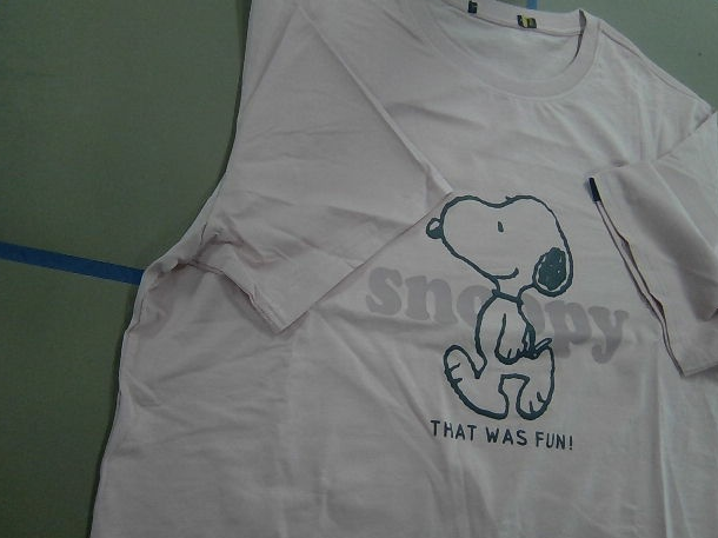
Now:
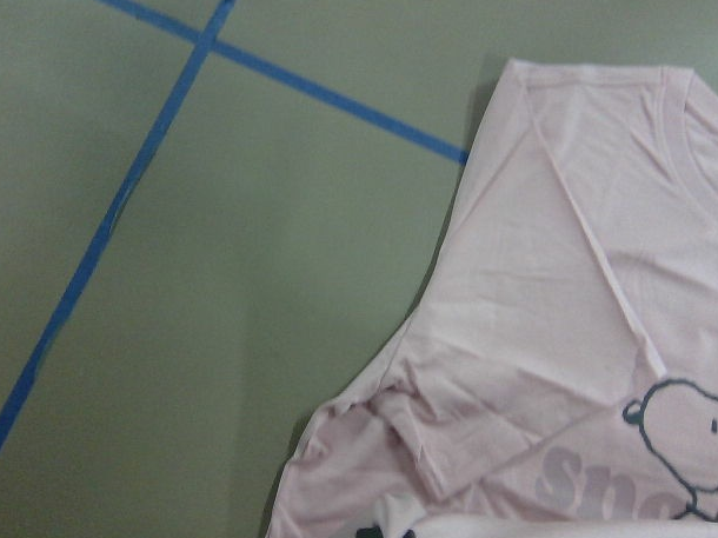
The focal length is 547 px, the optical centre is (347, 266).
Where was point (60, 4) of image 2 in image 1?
out of view
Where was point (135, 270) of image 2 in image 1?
out of view
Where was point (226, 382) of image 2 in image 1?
out of view
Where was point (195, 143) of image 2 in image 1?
out of view
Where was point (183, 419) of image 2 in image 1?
out of view
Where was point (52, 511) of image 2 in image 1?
out of view
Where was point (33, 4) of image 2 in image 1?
out of view
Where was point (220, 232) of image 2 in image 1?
out of view
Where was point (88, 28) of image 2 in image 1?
out of view
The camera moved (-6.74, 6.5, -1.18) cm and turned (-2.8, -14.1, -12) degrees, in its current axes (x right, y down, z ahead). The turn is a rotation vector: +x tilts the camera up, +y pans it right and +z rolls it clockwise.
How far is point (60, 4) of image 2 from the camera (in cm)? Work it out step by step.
Same point in image 1: out of view, so can't triangulate
Estimated depth ≈ 37.0 cm
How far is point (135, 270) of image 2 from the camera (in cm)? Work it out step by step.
Same point in image 1: out of view, so can't triangulate
Estimated depth ≈ 34.5 cm
